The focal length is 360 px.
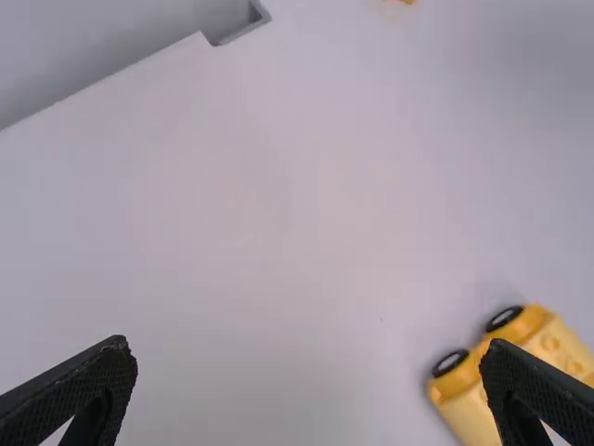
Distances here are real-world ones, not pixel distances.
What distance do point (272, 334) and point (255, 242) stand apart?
0.229 ft

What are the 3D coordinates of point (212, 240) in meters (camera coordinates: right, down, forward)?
(-0.071, 0.010, 0.279)

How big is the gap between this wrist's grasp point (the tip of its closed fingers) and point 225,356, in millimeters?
173

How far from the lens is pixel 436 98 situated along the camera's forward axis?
1.037 ft

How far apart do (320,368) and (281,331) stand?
0.036 metres

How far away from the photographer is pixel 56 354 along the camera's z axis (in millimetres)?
254

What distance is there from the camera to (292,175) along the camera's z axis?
11.63 inches

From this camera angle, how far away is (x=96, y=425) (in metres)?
0.081

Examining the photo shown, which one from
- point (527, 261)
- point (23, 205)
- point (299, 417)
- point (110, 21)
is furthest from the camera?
point (110, 21)

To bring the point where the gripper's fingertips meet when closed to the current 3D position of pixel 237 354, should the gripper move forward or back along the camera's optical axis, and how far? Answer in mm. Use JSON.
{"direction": "forward", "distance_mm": 155}

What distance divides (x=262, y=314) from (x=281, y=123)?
16.2 centimetres

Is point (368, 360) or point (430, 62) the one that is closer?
point (368, 360)

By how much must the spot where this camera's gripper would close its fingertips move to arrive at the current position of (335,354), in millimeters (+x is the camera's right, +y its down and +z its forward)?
(20, 53, 153)

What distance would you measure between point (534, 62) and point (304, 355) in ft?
1.065

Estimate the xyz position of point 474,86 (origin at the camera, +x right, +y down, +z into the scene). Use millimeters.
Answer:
(151, -124, 319)

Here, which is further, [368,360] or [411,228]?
[411,228]

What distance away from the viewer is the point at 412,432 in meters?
0.230

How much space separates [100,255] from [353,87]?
0.828 ft

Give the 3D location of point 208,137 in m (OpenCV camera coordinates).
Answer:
(-0.083, -0.076, 0.311)

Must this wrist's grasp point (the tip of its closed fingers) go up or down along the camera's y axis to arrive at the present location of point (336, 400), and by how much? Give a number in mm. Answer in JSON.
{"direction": "down", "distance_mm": 80}

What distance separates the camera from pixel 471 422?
0.200 metres

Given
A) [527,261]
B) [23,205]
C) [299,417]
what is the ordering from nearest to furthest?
[299,417] < [527,261] < [23,205]

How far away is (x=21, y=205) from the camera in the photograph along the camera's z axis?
0.295 meters

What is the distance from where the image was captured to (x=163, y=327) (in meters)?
0.257

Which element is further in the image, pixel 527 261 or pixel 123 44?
pixel 123 44

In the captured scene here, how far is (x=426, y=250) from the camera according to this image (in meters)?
0.270

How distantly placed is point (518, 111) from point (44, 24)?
0.407 meters
